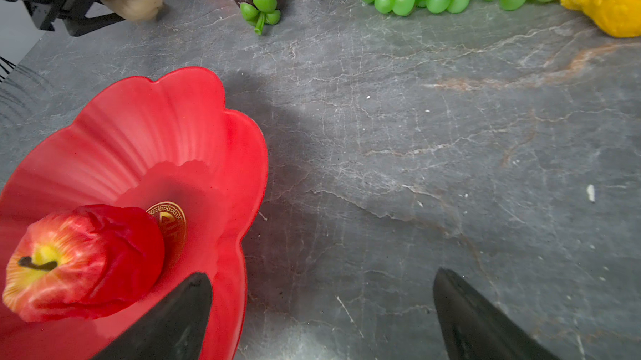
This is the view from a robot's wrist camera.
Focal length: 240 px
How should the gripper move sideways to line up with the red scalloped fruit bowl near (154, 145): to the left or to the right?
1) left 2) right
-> 1) left
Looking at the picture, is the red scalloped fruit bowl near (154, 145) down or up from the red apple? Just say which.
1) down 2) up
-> 2) up
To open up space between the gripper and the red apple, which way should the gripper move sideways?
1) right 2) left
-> 1) right
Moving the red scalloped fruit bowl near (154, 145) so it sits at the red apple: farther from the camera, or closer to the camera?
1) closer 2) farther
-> 1) closer
